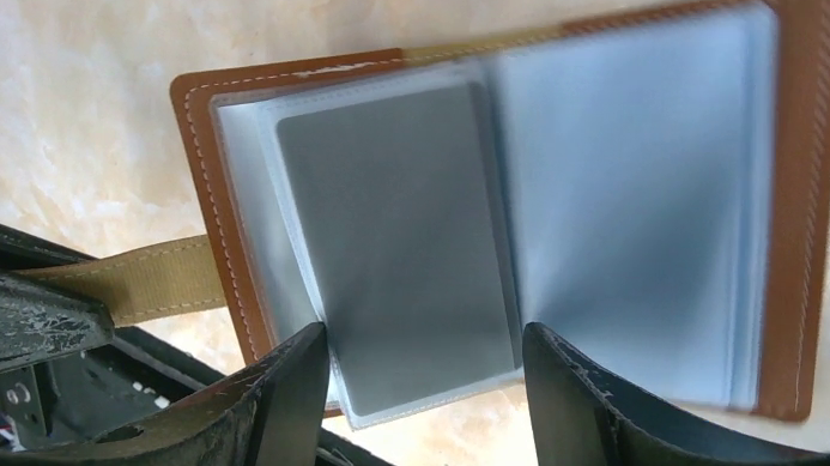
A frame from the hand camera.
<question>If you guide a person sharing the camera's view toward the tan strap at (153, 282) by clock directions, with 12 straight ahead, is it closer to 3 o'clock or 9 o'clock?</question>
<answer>9 o'clock</answer>
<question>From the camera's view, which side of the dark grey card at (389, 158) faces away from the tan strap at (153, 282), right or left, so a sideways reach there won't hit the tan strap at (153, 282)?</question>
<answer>right</answer>
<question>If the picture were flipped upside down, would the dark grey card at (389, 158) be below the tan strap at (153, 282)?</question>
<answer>yes</answer>
